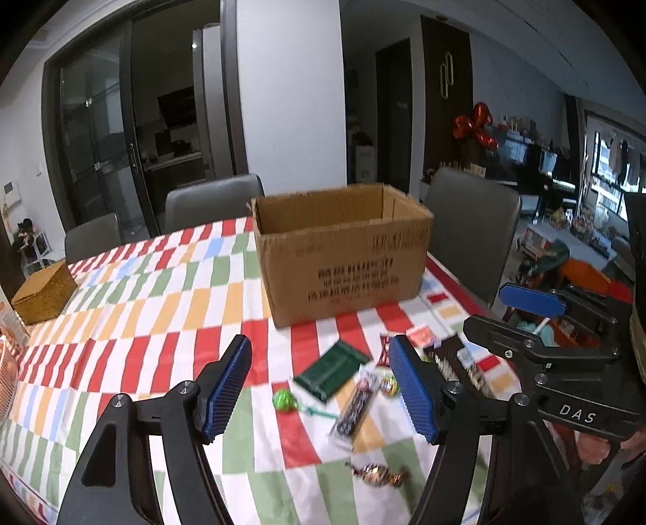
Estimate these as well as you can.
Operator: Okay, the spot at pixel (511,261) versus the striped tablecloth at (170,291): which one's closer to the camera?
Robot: the striped tablecloth at (170,291)
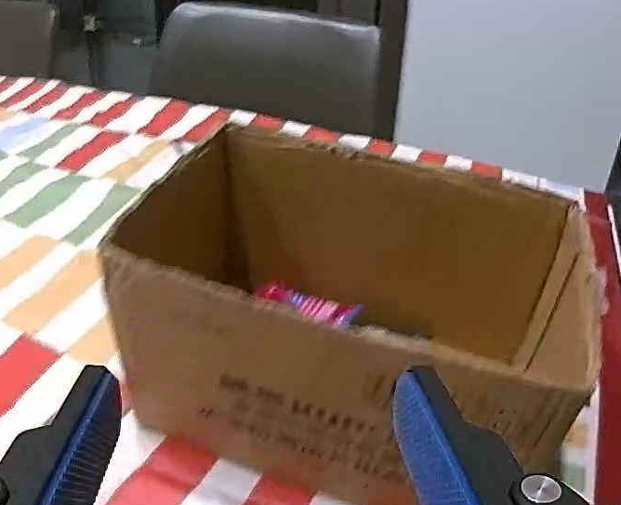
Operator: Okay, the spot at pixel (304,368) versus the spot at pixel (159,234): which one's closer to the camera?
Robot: the spot at pixel (304,368)
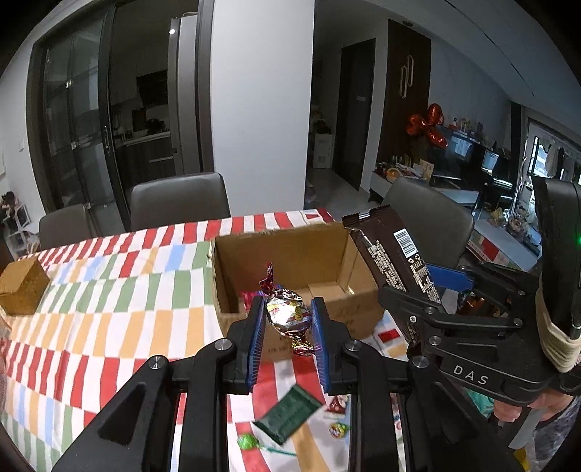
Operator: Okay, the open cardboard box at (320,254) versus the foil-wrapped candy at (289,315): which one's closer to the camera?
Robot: the foil-wrapped candy
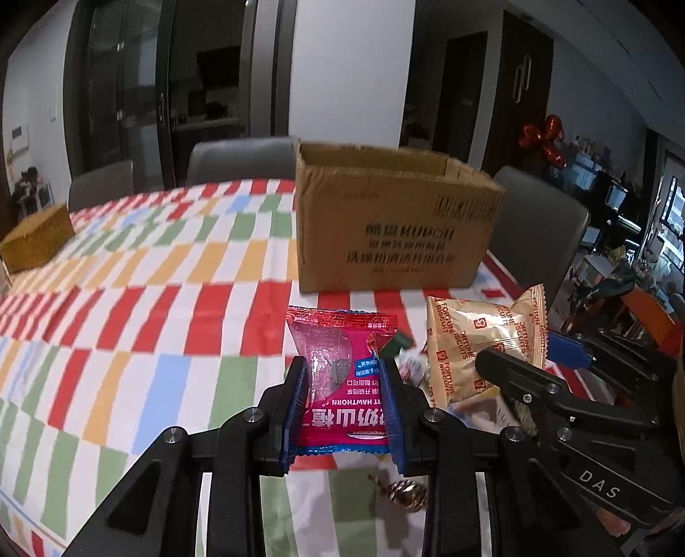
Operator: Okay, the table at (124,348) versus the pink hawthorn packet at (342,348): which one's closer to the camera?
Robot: the pink hawthorn packet
